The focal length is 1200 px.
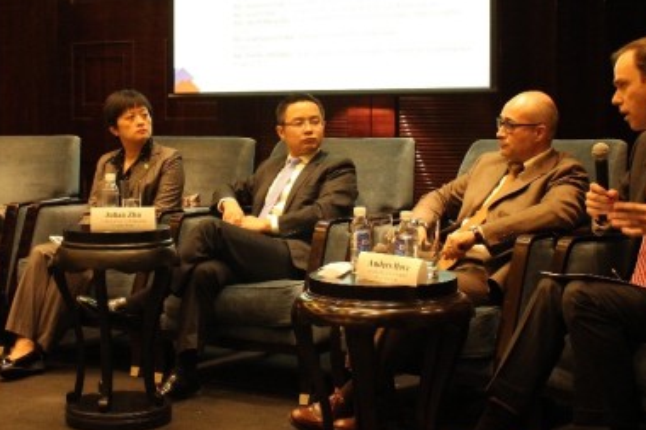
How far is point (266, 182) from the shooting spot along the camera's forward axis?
455 cm

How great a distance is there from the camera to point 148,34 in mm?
6869

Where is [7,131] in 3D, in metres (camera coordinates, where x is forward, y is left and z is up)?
(7.36, 1.95, 0.51)

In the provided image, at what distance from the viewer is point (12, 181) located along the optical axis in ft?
17.7

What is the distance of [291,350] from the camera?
12.7 feet

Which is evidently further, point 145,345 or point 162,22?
point 162,22

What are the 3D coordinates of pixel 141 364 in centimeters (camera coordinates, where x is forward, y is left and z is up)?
(396, 60, -49)

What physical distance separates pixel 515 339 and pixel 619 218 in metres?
0.39

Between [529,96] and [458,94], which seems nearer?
[529,96]

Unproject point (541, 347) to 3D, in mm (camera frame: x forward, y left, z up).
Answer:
(3025, -541, -328)

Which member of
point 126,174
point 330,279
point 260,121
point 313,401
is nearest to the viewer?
point 330,279

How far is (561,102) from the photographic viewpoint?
533 centimetres

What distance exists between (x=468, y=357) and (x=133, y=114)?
179cm

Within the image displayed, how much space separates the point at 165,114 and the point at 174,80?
54cm

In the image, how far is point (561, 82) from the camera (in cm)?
531

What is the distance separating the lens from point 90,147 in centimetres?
712

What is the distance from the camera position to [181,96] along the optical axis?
6.26 metres

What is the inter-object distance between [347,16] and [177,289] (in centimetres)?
213

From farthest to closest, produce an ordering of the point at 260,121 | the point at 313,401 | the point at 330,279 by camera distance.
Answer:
the point at 260,121 > the point at 313,401 > the point at 330,279

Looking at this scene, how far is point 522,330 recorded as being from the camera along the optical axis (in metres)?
3.05

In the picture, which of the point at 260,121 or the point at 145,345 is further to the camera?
the point at 260,121

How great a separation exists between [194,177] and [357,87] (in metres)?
1.08

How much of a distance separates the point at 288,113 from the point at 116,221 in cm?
104
